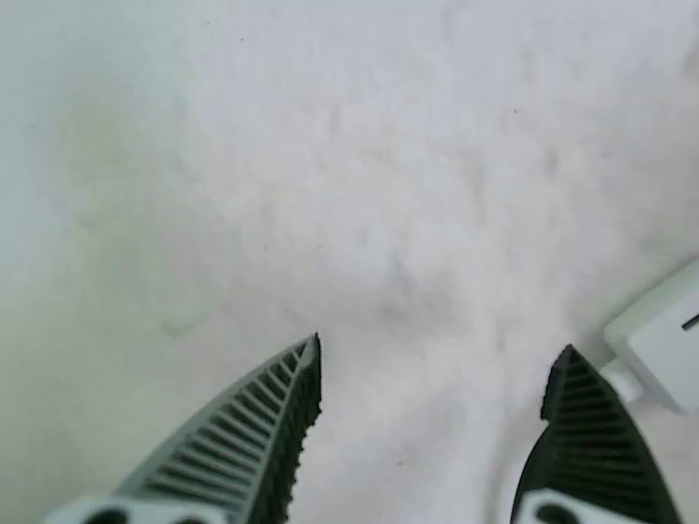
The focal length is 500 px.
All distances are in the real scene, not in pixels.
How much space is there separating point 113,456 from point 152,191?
0.086 metres

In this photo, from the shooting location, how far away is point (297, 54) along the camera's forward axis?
0.493ft

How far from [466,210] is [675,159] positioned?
2.27 inches

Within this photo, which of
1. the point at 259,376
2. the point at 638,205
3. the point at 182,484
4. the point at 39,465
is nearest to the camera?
the point at 182,484

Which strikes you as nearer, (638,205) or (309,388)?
(309,388)

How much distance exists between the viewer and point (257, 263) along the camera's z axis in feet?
0.500

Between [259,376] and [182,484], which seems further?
[259,376]

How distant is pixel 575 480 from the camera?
9.1 cm

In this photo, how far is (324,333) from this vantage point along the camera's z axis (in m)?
0.150

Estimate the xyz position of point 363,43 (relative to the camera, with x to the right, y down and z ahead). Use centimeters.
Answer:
(0.7, -6.3, 14.8)

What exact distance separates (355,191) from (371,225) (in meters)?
0.011

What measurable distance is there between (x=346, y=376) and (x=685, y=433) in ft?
0.315

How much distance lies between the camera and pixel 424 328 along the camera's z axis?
14.6cm

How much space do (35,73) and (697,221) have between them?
0.670ft

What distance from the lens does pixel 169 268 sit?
15.6 cm

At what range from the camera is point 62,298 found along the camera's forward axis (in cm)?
16.1

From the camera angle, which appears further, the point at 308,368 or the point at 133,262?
the point at 133,262

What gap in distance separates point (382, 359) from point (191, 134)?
91 millimetres

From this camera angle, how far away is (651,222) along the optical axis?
0.454 ft

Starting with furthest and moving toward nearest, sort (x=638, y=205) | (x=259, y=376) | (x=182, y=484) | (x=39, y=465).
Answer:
1. (x=39, y=465)
2. (x=638, y=205)
3. (x=259, y=376)
4. (x=182, y=484)

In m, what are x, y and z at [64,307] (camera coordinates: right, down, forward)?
(-0.088, 0.016, 0.161)

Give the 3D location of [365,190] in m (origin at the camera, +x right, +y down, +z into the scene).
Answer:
(0.008, -0.020, 0.148)

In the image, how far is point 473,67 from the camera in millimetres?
144
